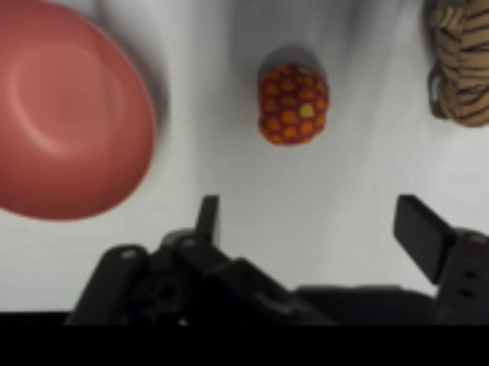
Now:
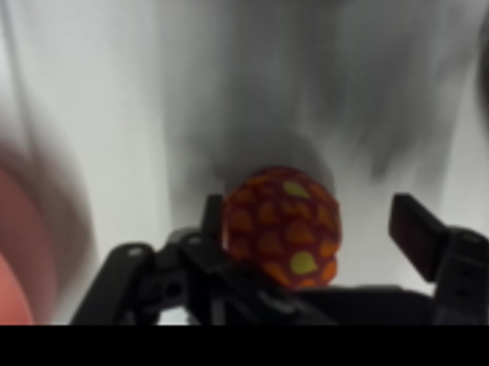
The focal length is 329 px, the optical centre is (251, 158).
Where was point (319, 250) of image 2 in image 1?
[316, 104]
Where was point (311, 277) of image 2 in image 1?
[310, 120]
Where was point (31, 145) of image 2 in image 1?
[138, 37]
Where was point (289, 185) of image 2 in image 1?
[301, 69]
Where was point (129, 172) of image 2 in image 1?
[198, 60]
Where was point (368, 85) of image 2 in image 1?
[354, 12]
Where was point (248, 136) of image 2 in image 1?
[276, 41]
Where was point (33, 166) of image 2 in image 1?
[138, 52]
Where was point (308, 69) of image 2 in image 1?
out of view
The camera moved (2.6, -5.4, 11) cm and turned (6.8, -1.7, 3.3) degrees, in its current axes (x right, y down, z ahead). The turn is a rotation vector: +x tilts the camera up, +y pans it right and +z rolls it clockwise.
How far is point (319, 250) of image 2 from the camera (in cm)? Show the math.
Match in image 1: (316, 104)
Lens distortion: small
Without the rotation = (316, 104) rotated by (-6.8, 1.7, -3.3) degrees = (323, 139)
Shift in y = 139 − 250 = -111 px
Pixels from centre = 139 − 158 = -19 px
Depth = (focal length × move down − pixels from centre × move ahead) ÷ shift = (329 × (-5.4) − (-19) × 11) ÷ (-111) = (-1776.6 − (-209)) ÷ (-111) = -1567.6 ÷ (-111) = 14.1 cm
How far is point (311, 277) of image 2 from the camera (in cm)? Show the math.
Match in image 1: (310, 120)
Lens distortion: small
Without the rotation = (310, 120) rotated by (-6.8, 1.7, -3.3) degrees = (319, 155)
Shift in y = 155 − 277 = -122 px
Pixels from centre = 155 − 158 = -3 px
Depth = (focal length × move down − pixels from centre × move ahead) ÷ shift = (329 × (-5.4) − (-3) × 11) ÷ (-122) = (-1776.6 − (-33)) ÷ (-122) = -1743.6 ÷ (-122) = 14.3 cm
